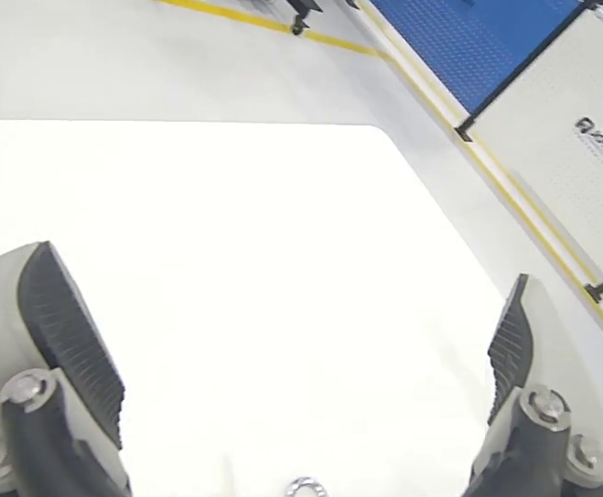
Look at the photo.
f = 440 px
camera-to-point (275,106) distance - 202 centimetres
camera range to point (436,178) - 256 centimetres
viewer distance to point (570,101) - 269 centimetres
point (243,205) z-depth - 47 centimetres
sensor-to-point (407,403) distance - 44 centimetres
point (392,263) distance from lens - 56 centimetres
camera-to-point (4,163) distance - 34 centimetres
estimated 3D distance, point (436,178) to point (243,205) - 229 centimetres
